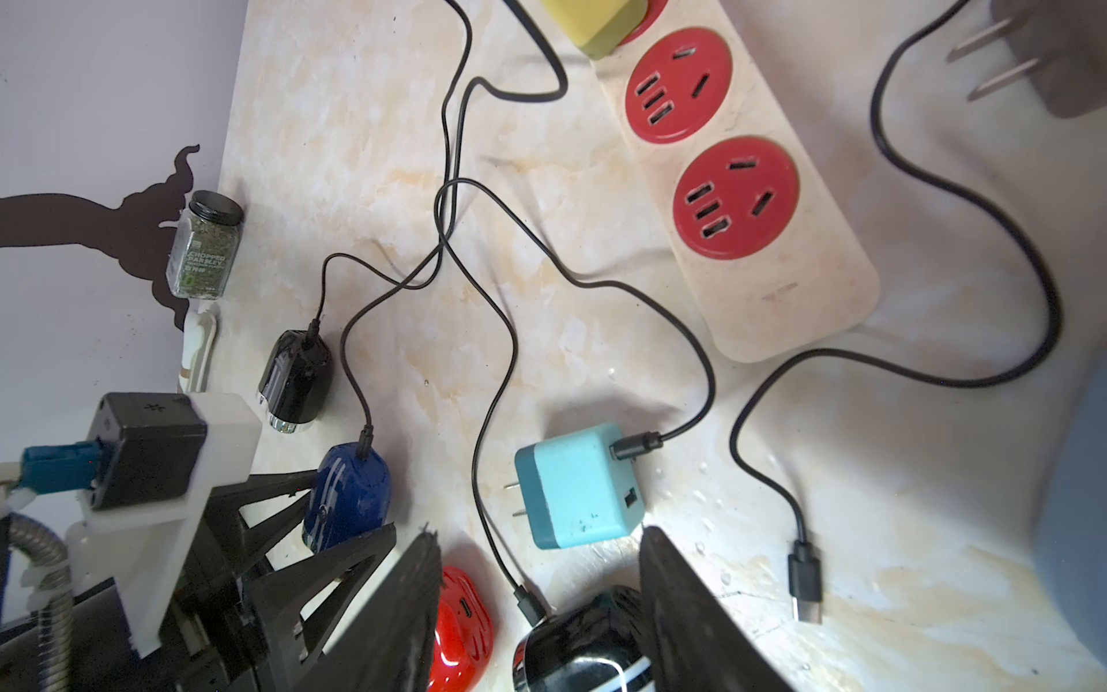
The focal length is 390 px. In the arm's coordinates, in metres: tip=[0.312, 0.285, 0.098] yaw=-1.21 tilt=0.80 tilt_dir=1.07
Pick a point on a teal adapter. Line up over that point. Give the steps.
Teal adapter: pixel (580, 485)
Where the gripper would land: (656, 480)
Error right in the picture: about -0.022 m
Error up in the picture: about 0.000 m
Picture right, in the arm's axes = (cos(yaw), sin(yaw)) = (cos(-1.21), sin(-1.21)) = (0.353, -0.936)
Picture up, in the arm's axes = (-sin(yaw), cos(yaw)) = (0.936, 0.353)
Move = error right * picture right + error up * picture up = -0.022 * (0.353, -0.936) + 0.000 * (0.936, 0.353) = (-0.008, 0.021) m
Target = tip + move = (0.312, 0.285) + (-0.008, 0.021) = (0.304, 0.306) m
Length of the move = sqrt((-0.008)^2 + 0.021^2) = 0.022 m
Lined up before moving (within 0.02 m)? 0.022 >= 0.02, so no
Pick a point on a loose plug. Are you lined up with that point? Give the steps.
Loose plug: pixel (802, 576)
Where the gripper would land: (656, 480)
Error right in the picture: about 0.051 m
Error up in the picture: about -0.023 m
Picture right, in the arm's axes = (cos(yaw), sin(yaw)) = (cos(-1.21), sin(-1.21)) = (0.353, -0.936)
Picture up, in the arm's axes = (-sin(yaw), cos(yaw)) = (0.936, 0.353)
Move = error right * picture right + error up * picture up = 0.051 * (0.353, -0.936) + (-0.023) * (0.936, 0.353) = (-0.004, -0.056) m
Target = tip + move = (0.312, 0.285) + (-0.004, -0.056) = (0.308, 0.229) m
Length of the move = sqrt((-0.004)^2 + (-0.056)^2) = 0.056 m
Lined up (within 0.02 m)? 0.056 >= 0.02, so no
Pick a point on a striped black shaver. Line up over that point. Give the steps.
Striped black shaver: pixel (576, 659)
Where the gripper would land: (656, 480)
Error right in the picture: about -0.025 m
Error up in the picture: about -0.062 m
Picture right, in the arm's axes = (cos(yaw), sin(yaw)) = (cos(-1.21), sin(-1.21)) = (0.353, -0.936)
Picture up, in the arm's axes = (-sin(yaw), cos(yaw)) = (0.936, 0.353)
Move = error right * picture right + error up * picture up = -0.025 * (0.353, -0.936) + (-0.062) * (0.936, 0.353) = (-0.067, 0.002) m
Target = tip + move = (0.312, 0.285) + (-0.067, 0.002) = (0.245, 0.287) m
Length of the move = sqrt((-0.067)^2 + 0.002^2) = 0.067 m
Lined up before moving (within 0.02 m)? 0.067 >= 0.02, so no
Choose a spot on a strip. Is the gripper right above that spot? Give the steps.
Strip: pixel (779, 287)
Where the gripper would land: (656, 480)
Error right in the picture: about 0.051 m
Error up in the picture: about 0.066 m
Picture right, in the arm's axes = (cos(yaw), sin(yaw)) = (cos(-1.21), sin(-1.21)) = (0.353, -0.936)
Picture up, in the arm's axes = (-sin(yaw), cos(yaw)) = (0.936, 0.353)
Move = error right * picture right + error up * picture up = 0.051 * (0.353, -0.936) + 0.066 * (0.936, 0.353) = (0.080, -0.024) m
Target = tip + move = (0.312, 0.285) + (0.080, -0.024) = (0.392, 0.261) m
Length of the move = sqrt(0.080^2 + (-0.024)^2) = 0.084 m
Lined up (within 0.02 m)? 0.084 >= 0.02, so no
